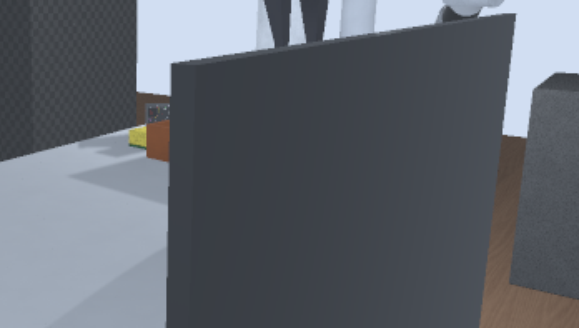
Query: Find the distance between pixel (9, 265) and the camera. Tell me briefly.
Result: The depth is 0.89m.
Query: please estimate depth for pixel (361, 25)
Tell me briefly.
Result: That's 1.35m.
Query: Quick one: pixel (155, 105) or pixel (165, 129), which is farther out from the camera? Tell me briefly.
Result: I think pixel (155, 105).
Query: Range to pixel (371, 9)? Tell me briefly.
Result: Roughly 1.36m.
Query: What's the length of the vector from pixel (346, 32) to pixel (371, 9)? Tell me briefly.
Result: roughly 0.06m
